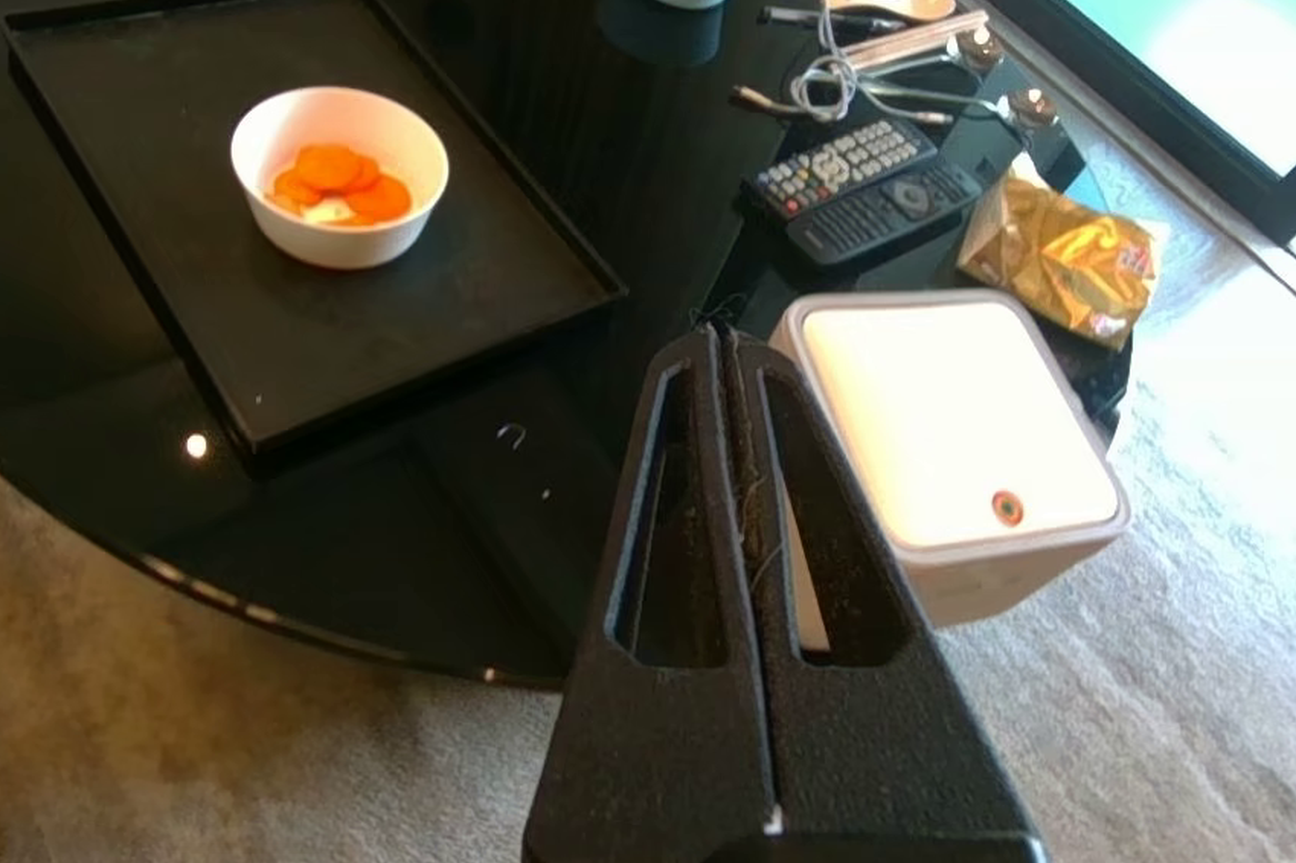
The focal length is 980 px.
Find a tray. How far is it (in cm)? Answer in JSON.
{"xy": [144, 70], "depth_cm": 63.2}
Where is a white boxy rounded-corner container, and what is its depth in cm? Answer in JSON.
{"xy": [936, 383], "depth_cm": 49.9}
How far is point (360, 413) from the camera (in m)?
0.532
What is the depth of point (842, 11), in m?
0.935
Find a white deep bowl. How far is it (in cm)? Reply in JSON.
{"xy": [346, 116], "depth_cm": 60.3}
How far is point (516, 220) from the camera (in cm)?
64.1
